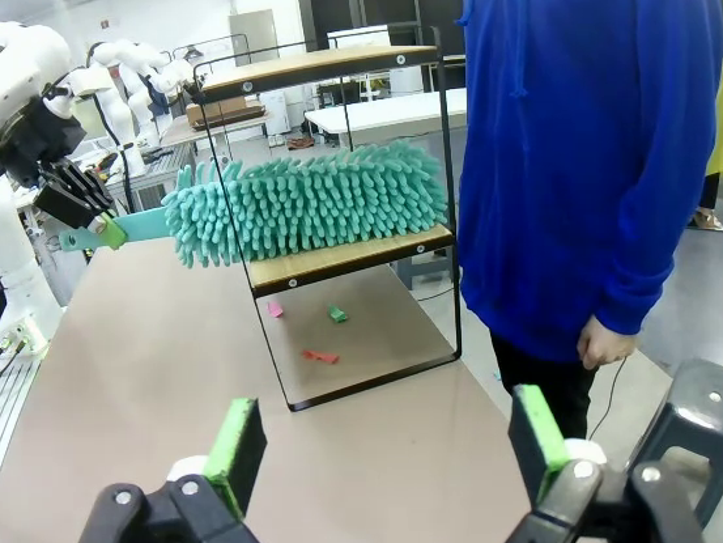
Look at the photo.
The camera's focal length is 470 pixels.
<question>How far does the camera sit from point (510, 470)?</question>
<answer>0.388 meters.</answer>
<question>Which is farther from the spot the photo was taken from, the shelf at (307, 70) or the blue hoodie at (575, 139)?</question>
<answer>The blue hoodie.</answer>
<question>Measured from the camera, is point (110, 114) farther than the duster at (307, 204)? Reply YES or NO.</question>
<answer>YES.</answer>
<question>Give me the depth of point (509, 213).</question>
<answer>0.641 meters.</answer>
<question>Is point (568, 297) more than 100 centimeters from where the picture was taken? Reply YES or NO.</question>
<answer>NO.</answer>
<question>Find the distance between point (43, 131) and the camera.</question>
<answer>0.386 meters.</answer>
